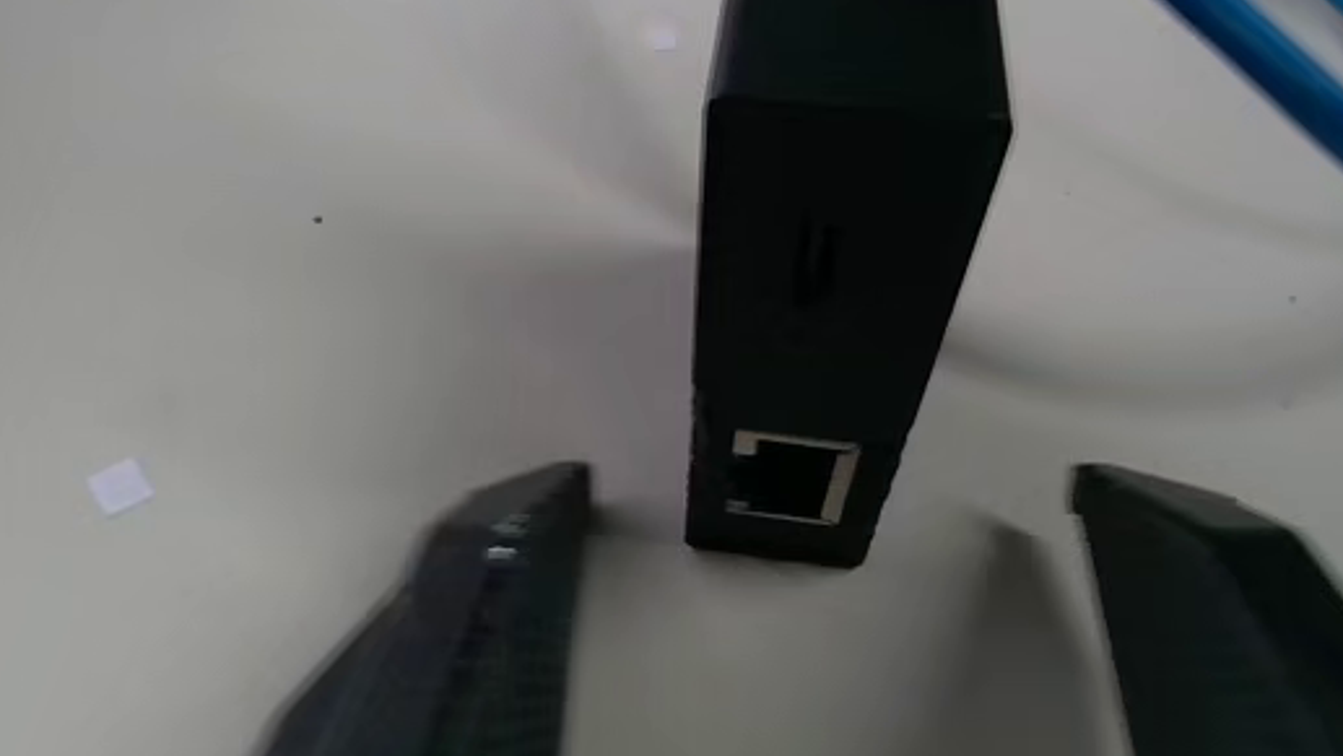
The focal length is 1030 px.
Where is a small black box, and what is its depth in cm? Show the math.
Position in the image: (842, 177)
Edges: (703, 157), (989, 193)
Apparent span = sqrt((989 - 703)^2 + (193 - 157)^2) = 288 px
Physical span: about 1.9 cm
Distance from the camera = focal length * physical span / apparent span = 1030 * 1.9 / 288 = 6.8 cm
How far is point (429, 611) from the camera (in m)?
0.070
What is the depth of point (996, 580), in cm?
10.6
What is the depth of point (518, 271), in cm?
12.1
